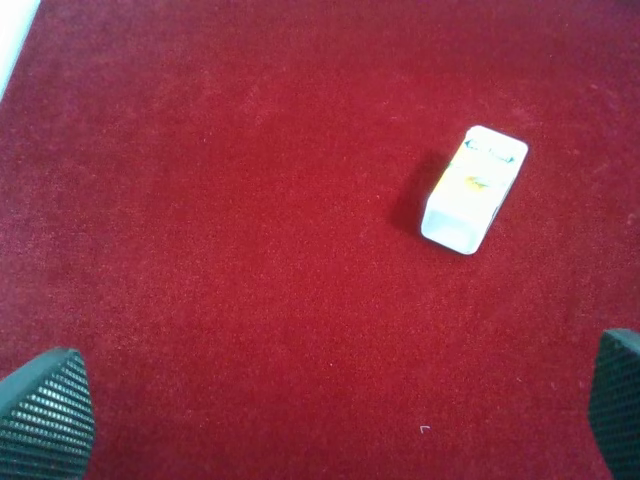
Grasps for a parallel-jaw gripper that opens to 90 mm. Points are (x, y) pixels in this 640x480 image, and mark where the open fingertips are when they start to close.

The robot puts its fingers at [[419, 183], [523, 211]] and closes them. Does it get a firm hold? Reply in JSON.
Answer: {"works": true}

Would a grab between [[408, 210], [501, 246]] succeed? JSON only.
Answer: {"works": true}

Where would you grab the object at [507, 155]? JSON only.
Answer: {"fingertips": [[429, 181], [513, 217]]}

